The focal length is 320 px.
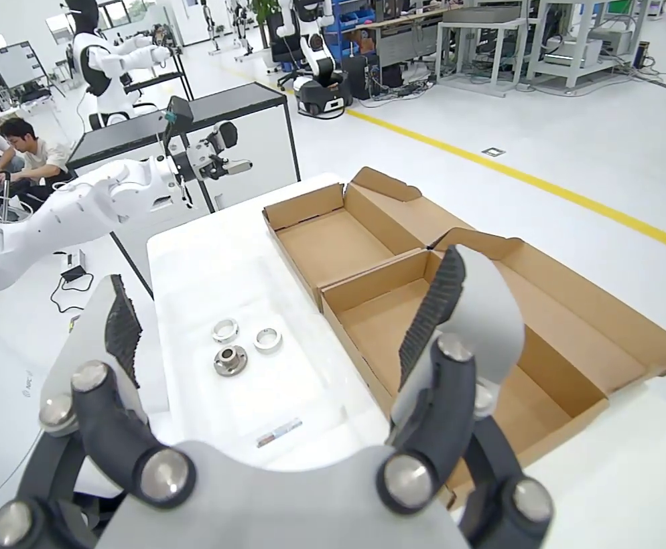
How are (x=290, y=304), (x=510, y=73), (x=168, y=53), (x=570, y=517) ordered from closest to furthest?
(x=570, y=517) → (x=290, y=304) → (x=168, y=53) → (x=510, y=73)

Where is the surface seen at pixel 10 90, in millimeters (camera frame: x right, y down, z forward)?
(-4250, -2438, 3422)

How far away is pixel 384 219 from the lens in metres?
0.71

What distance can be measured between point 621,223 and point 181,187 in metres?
2.25

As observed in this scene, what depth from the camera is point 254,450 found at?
42.8 cm

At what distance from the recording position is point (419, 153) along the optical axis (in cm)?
268.7

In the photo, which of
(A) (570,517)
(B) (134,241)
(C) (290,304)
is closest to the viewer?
(A) (570,517)

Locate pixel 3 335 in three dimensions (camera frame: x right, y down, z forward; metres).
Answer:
(-1.834, 0.352, 1.534)

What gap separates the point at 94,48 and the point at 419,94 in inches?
134.18

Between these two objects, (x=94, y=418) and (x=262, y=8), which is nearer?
(x=94, y=418)

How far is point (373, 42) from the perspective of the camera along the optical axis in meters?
3.75

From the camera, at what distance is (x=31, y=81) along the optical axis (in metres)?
3.54

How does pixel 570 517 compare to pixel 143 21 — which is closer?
pixel 570 517

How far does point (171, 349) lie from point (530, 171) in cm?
255.6

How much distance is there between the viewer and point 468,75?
3.98 metres

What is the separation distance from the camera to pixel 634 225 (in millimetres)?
1800

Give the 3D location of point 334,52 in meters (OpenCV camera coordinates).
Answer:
(0.001, -2.912, 4.020)

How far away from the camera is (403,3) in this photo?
3.69m

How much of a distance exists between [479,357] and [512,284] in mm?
650

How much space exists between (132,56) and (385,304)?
70.42 inches

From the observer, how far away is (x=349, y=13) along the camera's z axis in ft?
13.37

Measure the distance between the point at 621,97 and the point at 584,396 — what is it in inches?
155.19
